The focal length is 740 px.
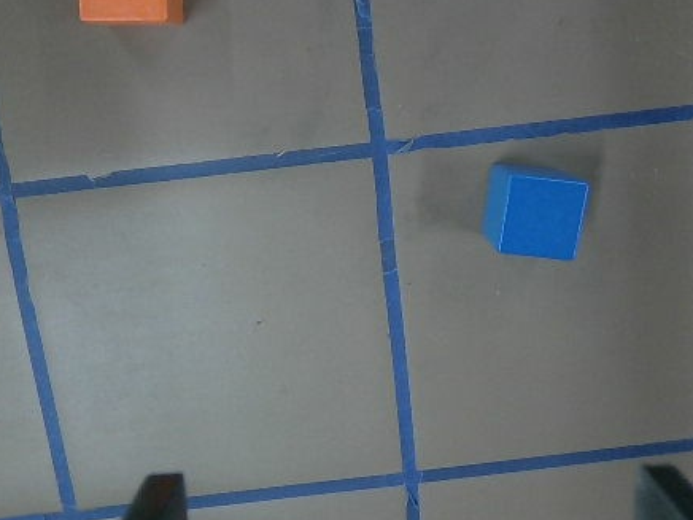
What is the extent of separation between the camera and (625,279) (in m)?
0.512

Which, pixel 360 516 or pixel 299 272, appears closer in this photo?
pixel 299 272

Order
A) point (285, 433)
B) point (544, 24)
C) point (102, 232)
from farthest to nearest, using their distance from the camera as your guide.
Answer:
point (285, 433) > point (102, 232) > point (544, 24)

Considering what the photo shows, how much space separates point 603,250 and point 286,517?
298 mm

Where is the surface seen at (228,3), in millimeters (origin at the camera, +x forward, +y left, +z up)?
(460, 75, 162)

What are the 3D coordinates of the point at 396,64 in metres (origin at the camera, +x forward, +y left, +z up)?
(0.471, -0.032, 0.126)

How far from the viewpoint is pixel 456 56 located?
471mm

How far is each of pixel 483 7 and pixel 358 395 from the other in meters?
0.277

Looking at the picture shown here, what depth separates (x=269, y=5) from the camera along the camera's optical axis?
460mm

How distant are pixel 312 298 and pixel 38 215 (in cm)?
19.0

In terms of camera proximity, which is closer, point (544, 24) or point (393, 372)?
point (544, 24)

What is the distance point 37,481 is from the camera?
0.542 m

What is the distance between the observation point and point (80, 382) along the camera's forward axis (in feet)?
1.717

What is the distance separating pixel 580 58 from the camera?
472 millimetres

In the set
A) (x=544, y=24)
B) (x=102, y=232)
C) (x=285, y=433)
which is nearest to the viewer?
(x=544, y=24)

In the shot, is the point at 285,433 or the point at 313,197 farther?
the point at 285,433

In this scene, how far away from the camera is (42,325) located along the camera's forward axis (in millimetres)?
512

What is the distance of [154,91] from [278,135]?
3.32 inches

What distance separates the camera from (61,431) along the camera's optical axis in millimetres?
533

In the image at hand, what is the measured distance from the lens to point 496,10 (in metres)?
0.464

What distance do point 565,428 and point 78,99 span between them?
15.96 inches

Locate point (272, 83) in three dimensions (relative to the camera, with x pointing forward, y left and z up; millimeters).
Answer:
(473, 48, 114)

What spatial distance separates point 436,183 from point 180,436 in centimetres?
25.5
